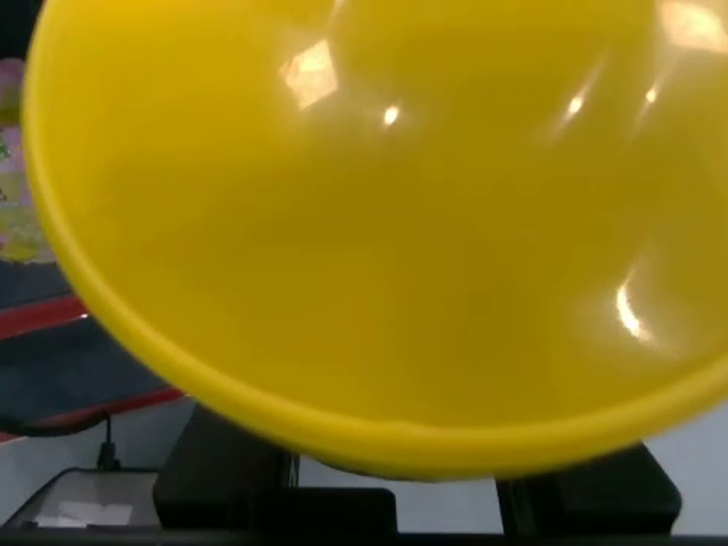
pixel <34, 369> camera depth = 38.9 inches.
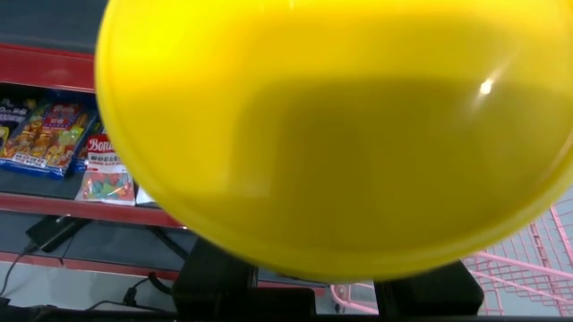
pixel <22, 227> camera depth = 38.4 inches.
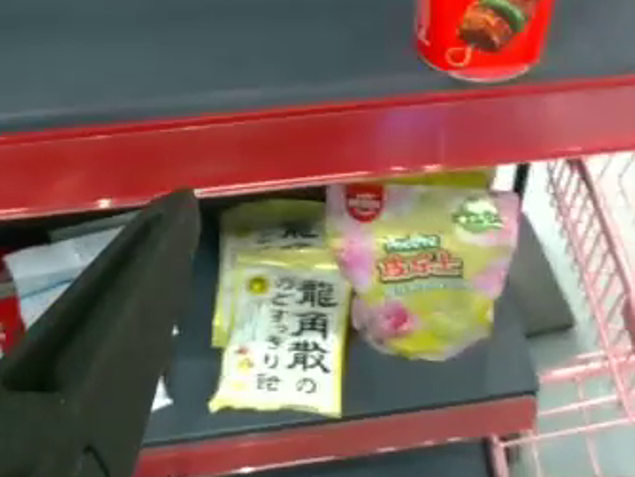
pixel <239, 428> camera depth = 25.2 inches.
